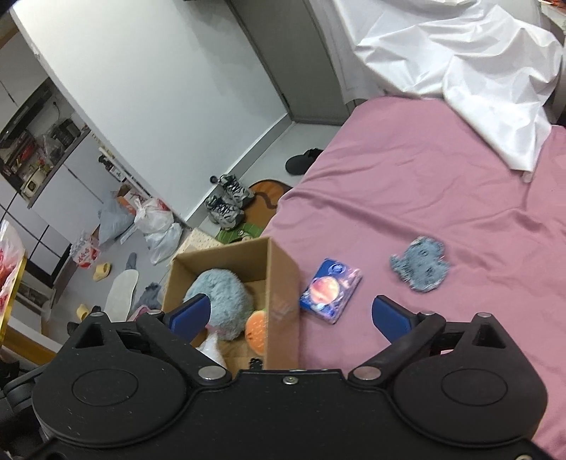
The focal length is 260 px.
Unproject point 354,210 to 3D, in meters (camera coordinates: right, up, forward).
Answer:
(0.089, 0.032, 0.360)

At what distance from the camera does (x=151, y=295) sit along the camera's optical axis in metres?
1.117

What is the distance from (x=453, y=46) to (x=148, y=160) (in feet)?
3.916

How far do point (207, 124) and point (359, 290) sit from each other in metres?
1.166

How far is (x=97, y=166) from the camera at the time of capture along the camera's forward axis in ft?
5.523

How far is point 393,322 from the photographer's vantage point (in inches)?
4.07

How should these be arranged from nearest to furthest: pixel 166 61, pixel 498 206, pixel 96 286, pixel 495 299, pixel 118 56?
pixel 495 299 → pixel 498 206 → pixel 118 56 → pixel 166 61 → pixel 96 286

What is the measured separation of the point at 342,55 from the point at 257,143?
0.882 meters

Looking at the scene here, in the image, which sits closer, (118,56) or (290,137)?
(118,56)

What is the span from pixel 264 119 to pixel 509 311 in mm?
1461

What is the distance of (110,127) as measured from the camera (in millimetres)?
844

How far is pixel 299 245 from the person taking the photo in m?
0.376

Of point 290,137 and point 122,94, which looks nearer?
point 122,94

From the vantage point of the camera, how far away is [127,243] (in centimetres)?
154.1

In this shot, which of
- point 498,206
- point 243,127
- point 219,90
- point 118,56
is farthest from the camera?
point 243,127

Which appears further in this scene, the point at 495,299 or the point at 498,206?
the point at 498,206

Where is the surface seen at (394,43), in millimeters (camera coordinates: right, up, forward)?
(233, 424, 446)

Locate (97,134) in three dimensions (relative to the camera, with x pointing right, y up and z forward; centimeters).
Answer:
(-84.8, 43.4, 87.7)

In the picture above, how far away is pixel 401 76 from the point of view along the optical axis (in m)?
0.456

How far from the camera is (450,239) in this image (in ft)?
0.909

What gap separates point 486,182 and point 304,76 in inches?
46.47

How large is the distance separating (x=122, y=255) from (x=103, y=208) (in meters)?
0.543

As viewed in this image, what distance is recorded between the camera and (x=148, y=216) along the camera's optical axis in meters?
1.132
